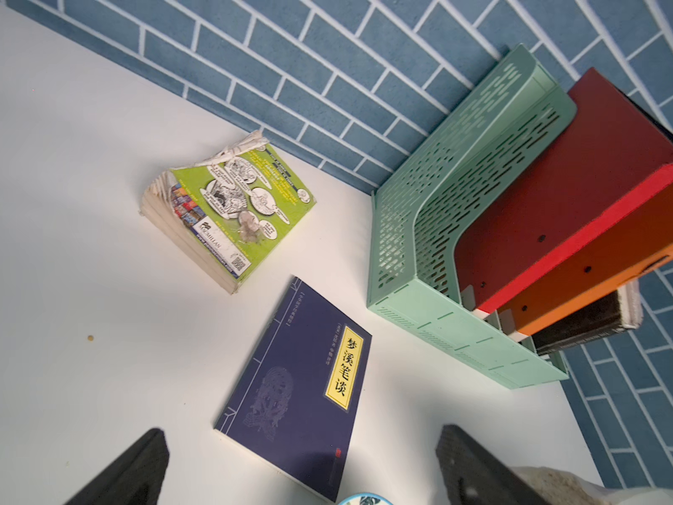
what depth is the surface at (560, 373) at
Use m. 0.457 m
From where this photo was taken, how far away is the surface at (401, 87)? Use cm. 45.2 cm
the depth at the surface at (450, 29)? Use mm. 405 mm
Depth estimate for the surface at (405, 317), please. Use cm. 41.4 cm
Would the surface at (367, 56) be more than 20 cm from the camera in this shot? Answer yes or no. Yes
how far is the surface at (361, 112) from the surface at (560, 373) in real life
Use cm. 48.1 cm
